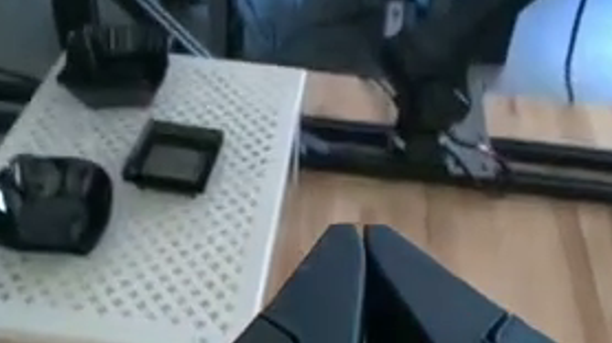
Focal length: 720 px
Check whether the small black square mini plate at pixel 172,157 measures more than 200mm from side to side. Return a boolean.
Answer:
false
depth from camera for the small black square mini plate at pixel 172,157
Give it in millimeters. Reply in plain English.
Answer:
Somewhere near 553mm.
